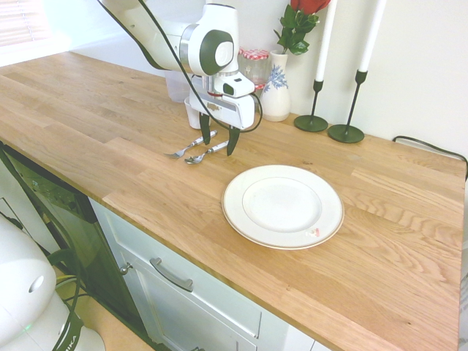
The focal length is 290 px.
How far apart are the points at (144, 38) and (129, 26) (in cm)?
4.3
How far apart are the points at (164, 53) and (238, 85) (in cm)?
17.0
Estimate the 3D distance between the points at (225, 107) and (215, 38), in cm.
18.4
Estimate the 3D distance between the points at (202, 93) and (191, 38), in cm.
20.2
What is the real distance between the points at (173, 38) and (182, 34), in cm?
1.9
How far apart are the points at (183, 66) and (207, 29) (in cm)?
8.1
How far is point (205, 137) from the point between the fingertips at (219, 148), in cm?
4.9
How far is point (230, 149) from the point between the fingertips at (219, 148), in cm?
5.6
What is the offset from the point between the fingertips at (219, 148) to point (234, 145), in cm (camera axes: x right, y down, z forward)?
4.3, -0.4, -4.4
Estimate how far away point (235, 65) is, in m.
0.651
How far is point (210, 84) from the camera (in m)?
0.661
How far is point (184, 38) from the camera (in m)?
0.538
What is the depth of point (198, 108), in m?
0.764
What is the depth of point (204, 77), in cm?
66.5
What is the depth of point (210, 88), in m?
0.668
